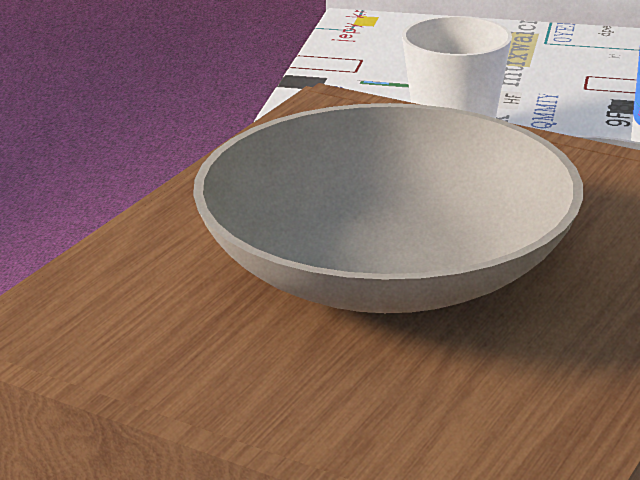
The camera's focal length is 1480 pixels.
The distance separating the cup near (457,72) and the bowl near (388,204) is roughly 66.0 cm.
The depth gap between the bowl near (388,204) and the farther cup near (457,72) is 64.4 cm.
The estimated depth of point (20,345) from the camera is 43.6 cm.
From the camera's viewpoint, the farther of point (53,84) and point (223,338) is point (53,84).
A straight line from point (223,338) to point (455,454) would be 8.6 cm long.
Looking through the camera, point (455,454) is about 38.6 cm away.
